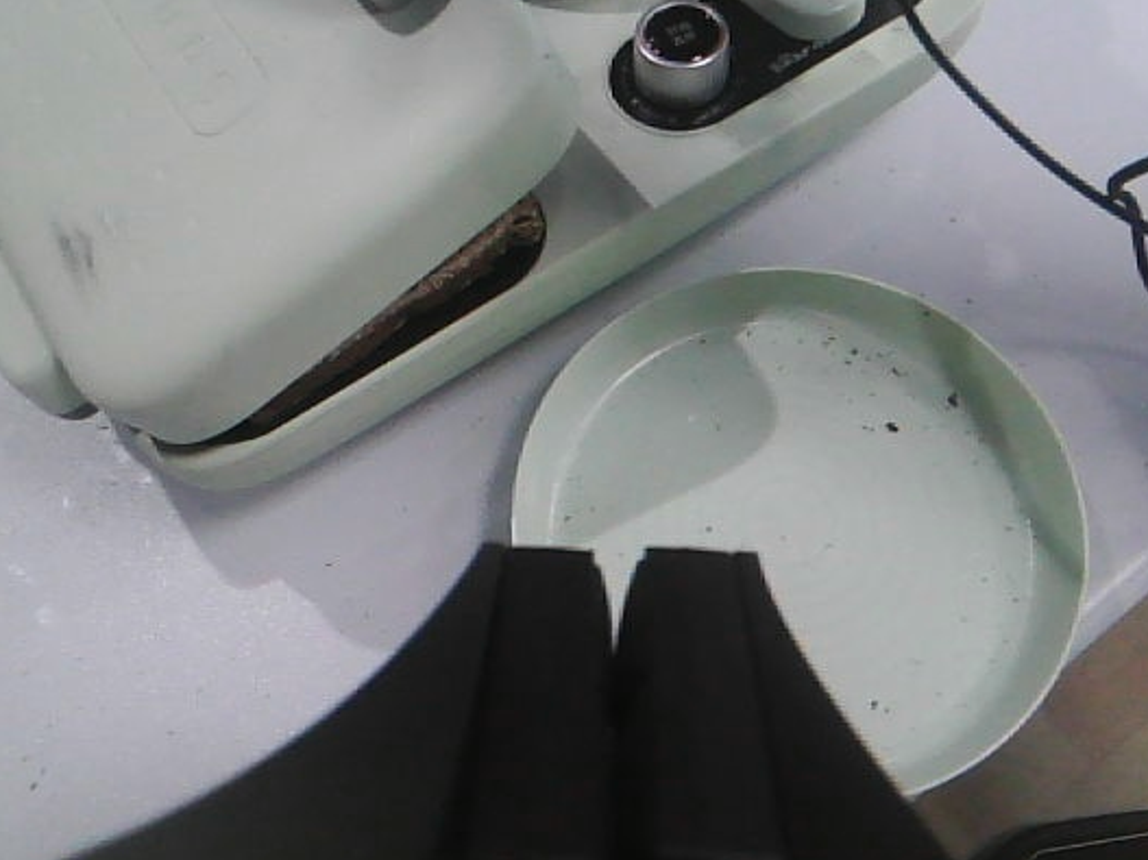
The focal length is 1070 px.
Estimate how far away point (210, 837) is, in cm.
6.3
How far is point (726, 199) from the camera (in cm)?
38.9
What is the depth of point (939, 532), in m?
0.361
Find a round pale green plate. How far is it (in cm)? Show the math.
Pixel: (1022, 562)
Edge pixels: (593, 339), (1069, 646)
Size in pixels = sqrt((1069 - 593)**2 + (646 - 339)**2) = 566 px
Real size ~ 18.3 cm
Distance = focal length * real size / size in pixels = 1070 * 18.3 / 566 = 34.6 cm
